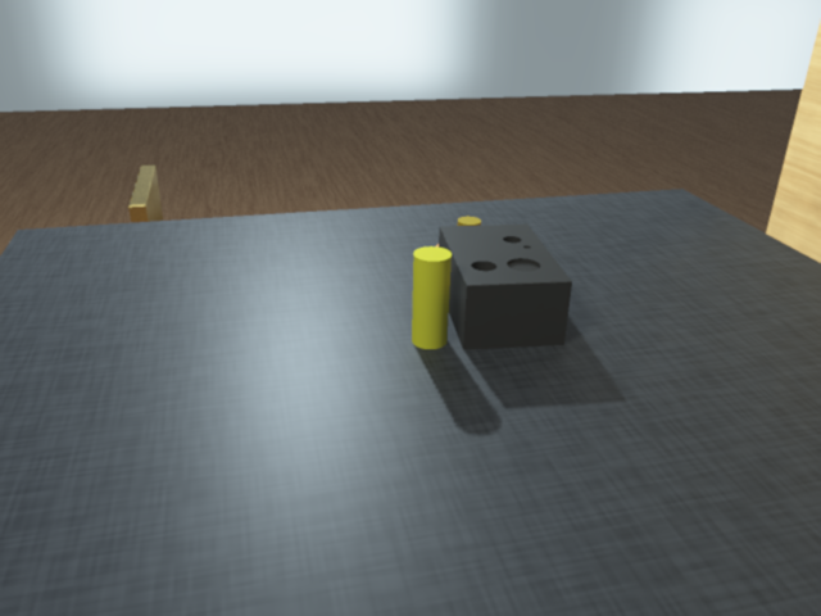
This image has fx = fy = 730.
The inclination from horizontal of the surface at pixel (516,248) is 6 degrees.
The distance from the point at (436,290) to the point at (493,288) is 4.2 centimetres.
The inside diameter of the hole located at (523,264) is 2.6 centimetres.
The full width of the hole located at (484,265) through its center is 2.0 centimetres.
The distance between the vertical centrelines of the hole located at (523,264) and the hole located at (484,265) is 3.2 centimetres.
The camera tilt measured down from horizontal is 27 degrees.
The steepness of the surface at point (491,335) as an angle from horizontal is 90 degrees.
